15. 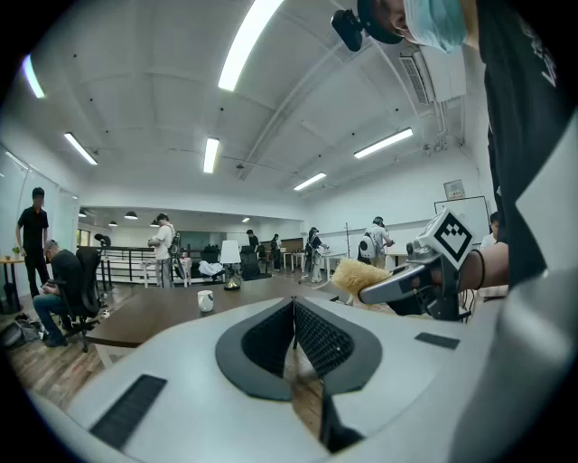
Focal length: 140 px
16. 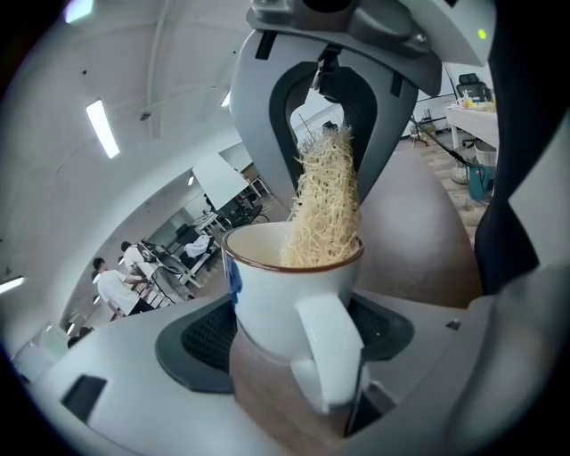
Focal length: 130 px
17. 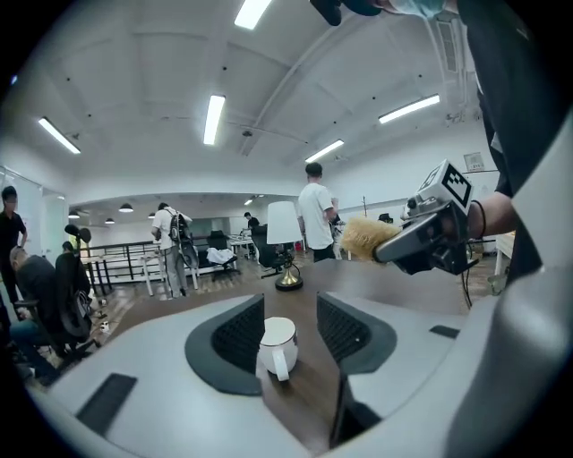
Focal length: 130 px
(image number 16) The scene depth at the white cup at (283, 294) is 0.05 m.
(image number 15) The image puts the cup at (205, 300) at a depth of 0.57 m.
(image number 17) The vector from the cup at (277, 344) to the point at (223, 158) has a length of 4.31 m.
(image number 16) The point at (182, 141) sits 2.68 m from the camera.
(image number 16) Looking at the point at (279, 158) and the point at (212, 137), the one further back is the point at (212, 137).
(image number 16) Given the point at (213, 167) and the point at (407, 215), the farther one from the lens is the point at (213, 167).
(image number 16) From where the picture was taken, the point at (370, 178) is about 0.08 m away.
